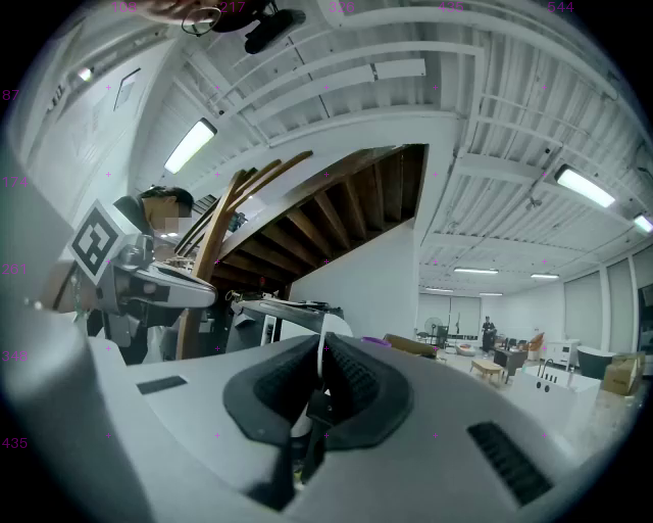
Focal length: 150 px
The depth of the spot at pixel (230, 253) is 1.3 m.
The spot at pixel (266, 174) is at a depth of 1.3 m.
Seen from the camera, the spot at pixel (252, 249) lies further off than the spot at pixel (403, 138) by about 0.5 m.
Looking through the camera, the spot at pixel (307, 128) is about 1.0 m away.
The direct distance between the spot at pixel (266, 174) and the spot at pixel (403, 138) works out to 1.2 m.
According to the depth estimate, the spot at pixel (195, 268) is 1.2 m from the camera.
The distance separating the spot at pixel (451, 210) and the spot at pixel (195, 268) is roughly 3.2 m.
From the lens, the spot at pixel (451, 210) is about 1.8 m away.
